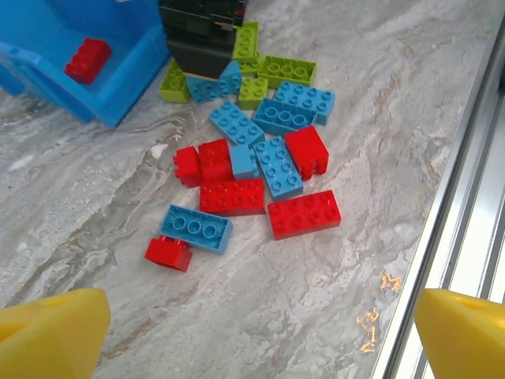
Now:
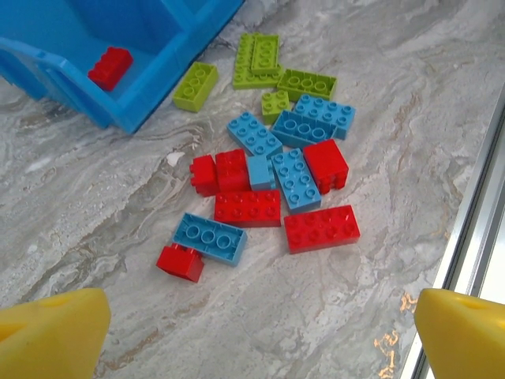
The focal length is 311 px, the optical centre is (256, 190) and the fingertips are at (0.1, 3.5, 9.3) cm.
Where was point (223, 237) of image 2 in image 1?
[209, 226]
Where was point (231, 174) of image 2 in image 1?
[215, 164]
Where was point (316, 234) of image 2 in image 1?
[298, 220]
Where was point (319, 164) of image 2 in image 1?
[300, 151]
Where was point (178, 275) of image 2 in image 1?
[167, 265]
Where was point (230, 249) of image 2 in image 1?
[216, 238]
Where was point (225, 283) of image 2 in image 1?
[213, 271]
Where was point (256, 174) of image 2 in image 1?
[239, 164]
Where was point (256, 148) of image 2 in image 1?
[238, 137]
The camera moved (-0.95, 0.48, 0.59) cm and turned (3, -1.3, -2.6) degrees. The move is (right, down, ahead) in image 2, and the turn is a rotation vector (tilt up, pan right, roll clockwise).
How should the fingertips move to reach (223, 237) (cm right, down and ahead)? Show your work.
Match in image 1: (209, 226)
Lens distortion: small
With the camera's turn undone = (209, 226) rotated by (-3, 1.3, 2.6) degrees = (214, 240)
Parallax in x = 214 - 223 = -9 px, too small to triangulate
Depth ≈ 28.7 cm
Right of the camera = (x - centre x) × depth / focal length = (223 - 256) × 28.7 / 311 = -3.0 cm
Down from the camera = (y - centre y) × depth / focal length = (237 - 190) × 28.7 / 311 = 4.3 cm
Offset = (right, down, depth) - fingertips = (-3.0, 4.3, 28.7) - (0.1, 3.5, 9.3) = (-3.1, 0.8, 19.4) cm
Between the fingers? no
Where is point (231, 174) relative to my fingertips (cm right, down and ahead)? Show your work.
Match in image 1: (215, 164)
Lens distortion: small
With the camera's turn undone = (215, 164) rotated by (-3, 1.3, 2.6) degrees = (223, 179)
Parallax in x = 223 - 231 = -8 px, too small to triangulate
Depth ≈ 31.8 cm
Right of the camera = (x - centre x) × depth / focal length = (231 - 256) × 31.8 / 311 = -2.6 cm
Down from the camera = (y - centre y) × depth / focal length = (174 - 190) × 31.8 / 311 = -1.6 cm
Offset = (right, down, depth) - fingertips = (-2.6, -1.6, 31.8) - (0.1, 3.5, 9.3) = (-2.7, -5.1, 22.5) cm
Between the fingers? no
